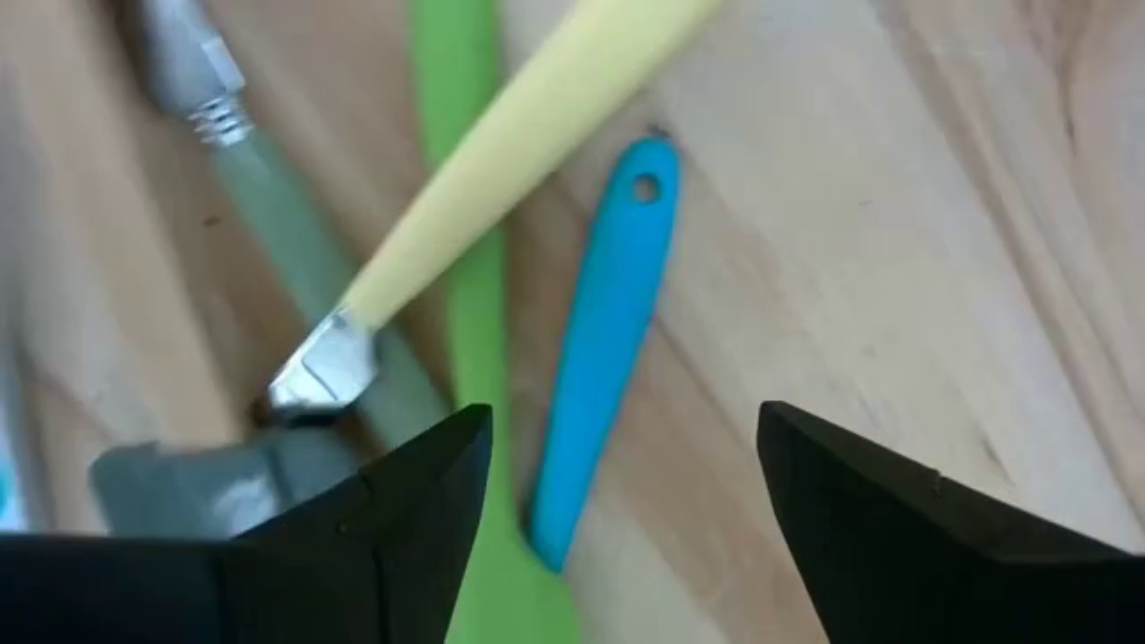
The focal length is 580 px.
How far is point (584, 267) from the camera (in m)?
0.132
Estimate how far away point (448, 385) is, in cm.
13.7
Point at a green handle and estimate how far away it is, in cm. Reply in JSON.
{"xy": [469, 269], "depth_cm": 12.5}
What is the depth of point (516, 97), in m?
0.098
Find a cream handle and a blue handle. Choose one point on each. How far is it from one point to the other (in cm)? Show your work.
Cream handle: pixel (519, 145), depth ≈ 10.0 cm
Blue handle: pixel (600, 340), depth ≈ 13.3 cm
Difference across the image ≈ 3.8 cm
Depth difference = 13.3 - 10.0 = 3.3 cm
Total distance = sqrt(difference across the image^2 + depth difference^2) = sqrt(3.8^2 + 3.3^2) = 5.0 cm
